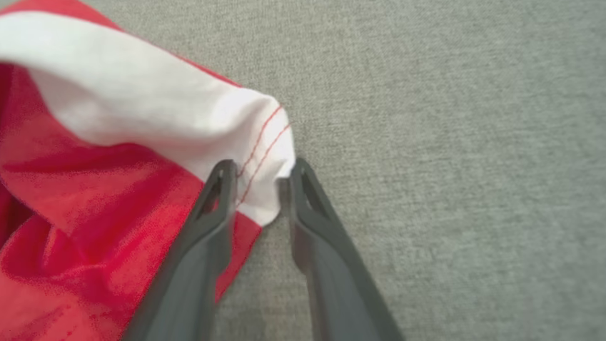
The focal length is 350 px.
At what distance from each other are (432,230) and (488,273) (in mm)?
16

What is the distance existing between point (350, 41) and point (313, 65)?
1.9 centimetres

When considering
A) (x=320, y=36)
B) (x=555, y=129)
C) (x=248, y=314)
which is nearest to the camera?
(x=248, y=314)

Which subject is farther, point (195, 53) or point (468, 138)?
point (195, 53)

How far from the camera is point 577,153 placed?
0.356 ft

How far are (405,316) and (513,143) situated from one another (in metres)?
0.060

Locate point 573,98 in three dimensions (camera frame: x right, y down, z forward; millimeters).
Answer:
(83, -22, 118)

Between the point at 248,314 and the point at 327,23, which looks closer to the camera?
the point at 248,314

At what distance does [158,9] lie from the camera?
0.162 m

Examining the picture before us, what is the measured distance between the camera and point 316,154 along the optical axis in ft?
0.369

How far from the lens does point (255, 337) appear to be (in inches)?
3.52

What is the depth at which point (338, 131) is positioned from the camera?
0.382ft

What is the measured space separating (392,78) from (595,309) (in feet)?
0.265

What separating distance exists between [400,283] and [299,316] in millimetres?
26

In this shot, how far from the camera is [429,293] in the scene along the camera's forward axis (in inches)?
3.65

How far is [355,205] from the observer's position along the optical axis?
104mm

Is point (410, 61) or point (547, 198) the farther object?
point (410, 61)

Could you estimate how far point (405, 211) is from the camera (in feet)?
0.337

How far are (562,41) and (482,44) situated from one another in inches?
1.01

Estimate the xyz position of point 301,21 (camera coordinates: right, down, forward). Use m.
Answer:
(0.000, -0.063, 0.146)

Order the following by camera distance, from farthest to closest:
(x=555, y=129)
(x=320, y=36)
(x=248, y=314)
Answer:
(x=320, y=36) → (x=555, y=129) → (x=248, y=314)

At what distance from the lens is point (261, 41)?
14.1cm

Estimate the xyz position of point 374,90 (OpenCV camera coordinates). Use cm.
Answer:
(2.4, -2.7, 12.4)
